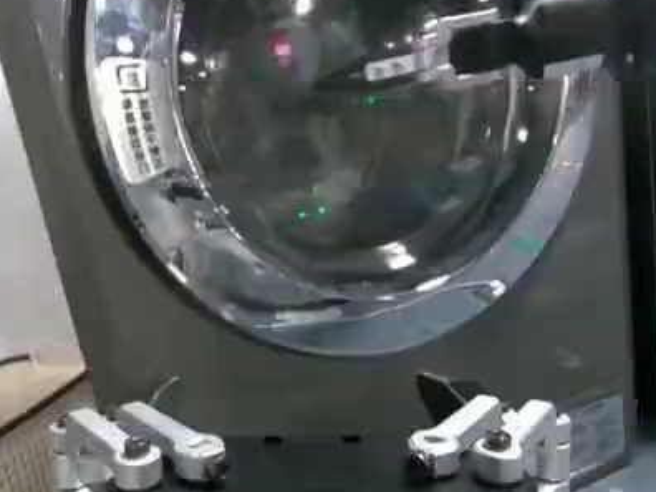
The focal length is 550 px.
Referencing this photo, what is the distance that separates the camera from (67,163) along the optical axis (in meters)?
0.48

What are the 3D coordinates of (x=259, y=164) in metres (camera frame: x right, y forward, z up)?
(-0.070, 0.550, 0.082)

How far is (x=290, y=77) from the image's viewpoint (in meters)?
0.55

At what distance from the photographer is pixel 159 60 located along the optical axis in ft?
1.58

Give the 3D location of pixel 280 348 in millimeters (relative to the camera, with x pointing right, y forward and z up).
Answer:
(-48, 541, -102)

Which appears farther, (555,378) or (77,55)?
(555,378)

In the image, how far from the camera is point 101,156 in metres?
0.47

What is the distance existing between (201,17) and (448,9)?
0.833ft

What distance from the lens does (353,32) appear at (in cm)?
55.7

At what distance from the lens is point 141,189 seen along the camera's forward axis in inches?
18.97

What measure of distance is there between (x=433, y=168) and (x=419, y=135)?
39mm

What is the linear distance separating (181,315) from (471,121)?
374 millimetres

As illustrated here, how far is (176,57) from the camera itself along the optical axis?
49.2 centimetres

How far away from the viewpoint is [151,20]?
18.61 inches

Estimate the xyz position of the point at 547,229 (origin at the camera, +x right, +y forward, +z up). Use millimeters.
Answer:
(237, 621, 18)

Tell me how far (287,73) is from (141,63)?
0.14m

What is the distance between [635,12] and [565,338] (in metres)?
0.49

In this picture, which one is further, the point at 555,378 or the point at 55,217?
the point at 555,378

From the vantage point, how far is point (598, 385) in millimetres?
743

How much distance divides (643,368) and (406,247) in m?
0.45
